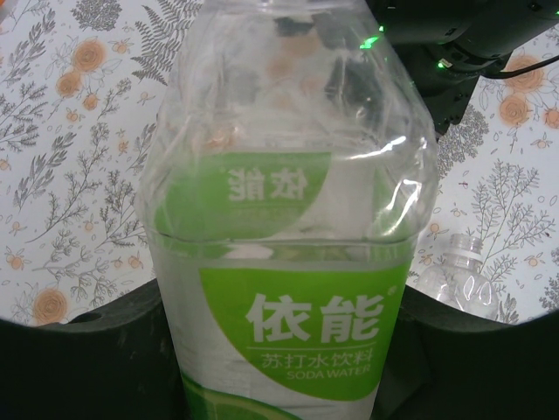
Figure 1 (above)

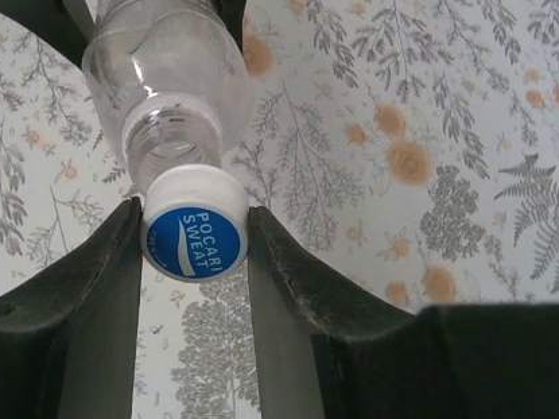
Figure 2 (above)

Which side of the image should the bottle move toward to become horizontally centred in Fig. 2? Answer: right
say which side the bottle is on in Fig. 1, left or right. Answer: right
